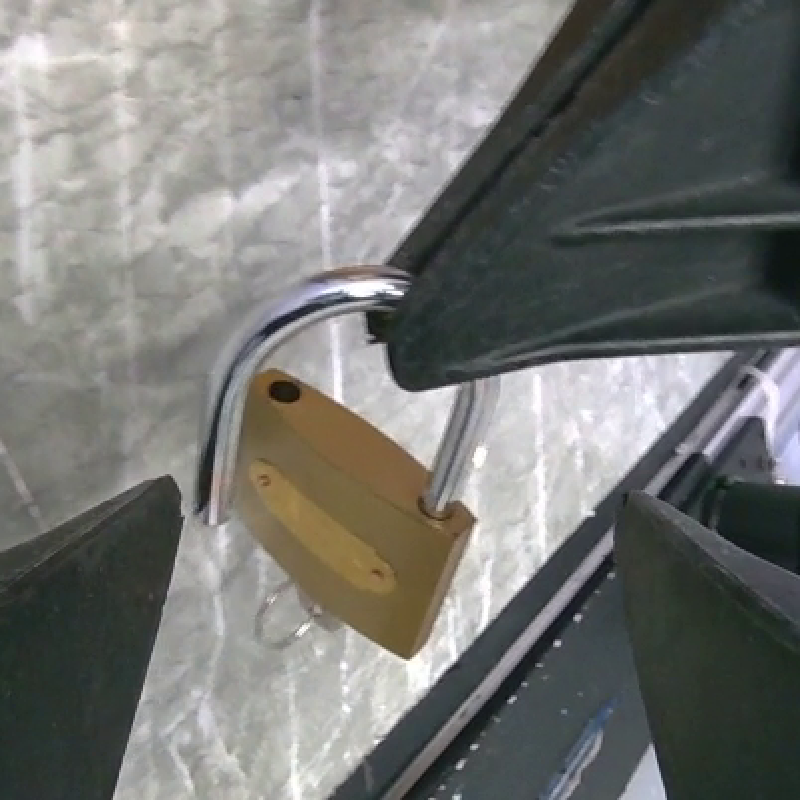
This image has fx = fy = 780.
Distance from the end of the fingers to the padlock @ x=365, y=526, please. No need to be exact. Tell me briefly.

Around 4 cm to the padlock @ x=365, y=526.

